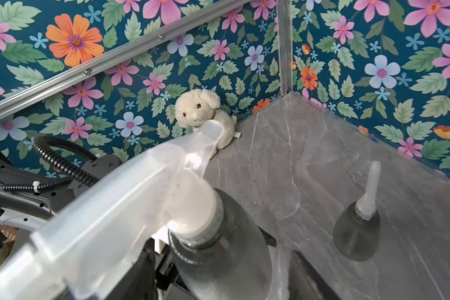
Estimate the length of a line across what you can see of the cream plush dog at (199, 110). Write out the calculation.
Physical span ≈ 22.5 cm
Endpoints: (179, 97), (233, 132)
Span in pixels = √((233 - 179)² + (132 - 97)²) = 64 px
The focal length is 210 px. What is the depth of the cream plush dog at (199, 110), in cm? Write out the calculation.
Distance = focal length · physical span / span in pixels = 210 · 22.5 / 64 = 73.8 cm
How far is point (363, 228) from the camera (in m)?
0.390
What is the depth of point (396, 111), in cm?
58.0
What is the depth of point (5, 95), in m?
0.517
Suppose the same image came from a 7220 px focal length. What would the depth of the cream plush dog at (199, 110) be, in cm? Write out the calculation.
Distance = focal length · physical span / span in pixels = 7220 · 22.5 / 64 = 2538.3 cm
